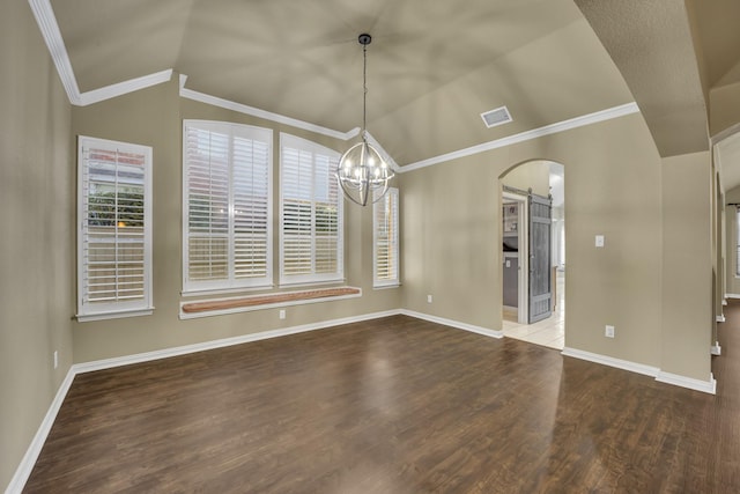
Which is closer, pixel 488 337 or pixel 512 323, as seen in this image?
pixel 488 337

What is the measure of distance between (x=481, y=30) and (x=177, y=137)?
3598 mm

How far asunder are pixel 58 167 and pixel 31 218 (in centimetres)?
95

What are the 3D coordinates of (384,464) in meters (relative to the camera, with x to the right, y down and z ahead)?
(0.09, 1.36, 2.02)

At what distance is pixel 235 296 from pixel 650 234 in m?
5.07

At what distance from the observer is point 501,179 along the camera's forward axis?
4730 millimetres

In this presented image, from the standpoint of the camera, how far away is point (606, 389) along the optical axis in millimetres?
3051

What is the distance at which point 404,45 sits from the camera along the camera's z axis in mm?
3432

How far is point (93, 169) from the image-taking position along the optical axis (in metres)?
3.43

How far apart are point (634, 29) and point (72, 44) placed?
3.84 m

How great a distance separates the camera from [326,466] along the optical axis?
78.8 inches

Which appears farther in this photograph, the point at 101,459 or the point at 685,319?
the point at 685,319

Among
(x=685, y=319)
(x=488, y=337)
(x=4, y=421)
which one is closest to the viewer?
(x=4, y=421)

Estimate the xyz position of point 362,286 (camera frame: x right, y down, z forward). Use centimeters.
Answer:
(-13, 70, 572)

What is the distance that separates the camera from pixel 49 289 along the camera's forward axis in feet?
8.34

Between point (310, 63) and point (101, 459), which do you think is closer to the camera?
point (101, 459)

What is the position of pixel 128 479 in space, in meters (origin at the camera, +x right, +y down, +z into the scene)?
(-1.41, 1.36, 1.89)

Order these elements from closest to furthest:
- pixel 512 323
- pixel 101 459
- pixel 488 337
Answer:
pixel 101 459 → pixel 488 337 → pixel 512 323

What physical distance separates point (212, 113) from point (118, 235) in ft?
6.41

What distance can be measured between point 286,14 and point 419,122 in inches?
100

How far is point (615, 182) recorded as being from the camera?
3576 millimetres

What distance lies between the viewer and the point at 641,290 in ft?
11.3

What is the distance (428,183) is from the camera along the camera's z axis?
19.0 ft
